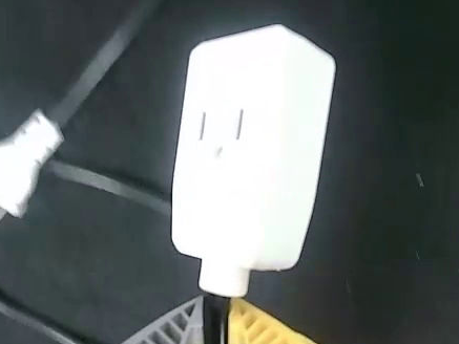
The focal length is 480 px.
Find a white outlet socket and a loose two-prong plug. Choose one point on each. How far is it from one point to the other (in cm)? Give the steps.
White outlet socket: pixel (250, 148), depth ≈ 11.1 cm
Loose two-prong plug: pixel (1, 179), depth ≈ 20.6 cm
Offset across the image ≈ 10.4 cm
Depth offset = 20.6 - 11.1 = 9.5 cm
Distance = √(offset across the image² + depth offset²) = √(10.4² + 9.5²) = 14.1 cm
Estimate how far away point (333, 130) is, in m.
0.198
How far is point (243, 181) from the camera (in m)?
0.112
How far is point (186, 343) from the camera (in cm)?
10.9
